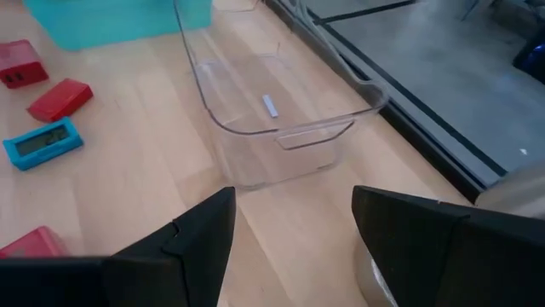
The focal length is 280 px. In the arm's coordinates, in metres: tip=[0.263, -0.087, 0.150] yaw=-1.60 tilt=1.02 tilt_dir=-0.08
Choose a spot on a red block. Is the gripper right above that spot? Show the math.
Red block: pixel (60, 102)
Spot straight below the gripper: (264, 290)
Offset right in the image ≈ -0.248 m
Offset up in the image ≈ 0.188 m
Image right, in the arm's axes = (cos(yaw), sin(yaw)) = (cos(-1.60), sin(-1.60)) = (-0.029, -1.000)
Image up, in the arm's axes = (-sin(yaw), cos(yaw)) = (1.000, -0.029)
Move = offset right × image right + offset up × image up = -0.248 × (-0.029, -1.000) + 0.188 × (1.000, -0.029) = (0.195, 0.243) m
Target = tip + move = (0.263, -0.087) + (0.195, 0.243) = (0.458, 0.156) m
Length of the move = √(0.195² + 0.243²) = 0.312 m
Lined up (within 0.02 m)? 0.312 ≥ 0.02, so no
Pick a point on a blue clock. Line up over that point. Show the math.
Blue clock: pixel (35, 147)
Spot straight below the gripper: (264, 290)
Offset right in the image ≈ -0.246 m
Offset up in the image ≈ 0.124 m
Image right, in the arm's axes = (cos(yaw), sin(yaw)) = (cos(-1.60), sin(-1.60)) = (-0.029, -1.000)
Image up, in the arm's axes = (-sin(yaw), cos(yaw)) = (1.000, -0.029)
Move = offset right × image right + offset up × image up = -0.246 × (-0.029, -1.000) + 0.124 × (1.000, -0.029) = (0.131, 0.242) m
Target = tip + move = (0.263, -0.087) + (0.131, 0.242) = (0.394, 0.155) m
Length of the move = √(0.131² + 0.242²) = 0.275 m
Lined up before moving (within 0.02 m)? 0.275 ≥ 0.02, so no
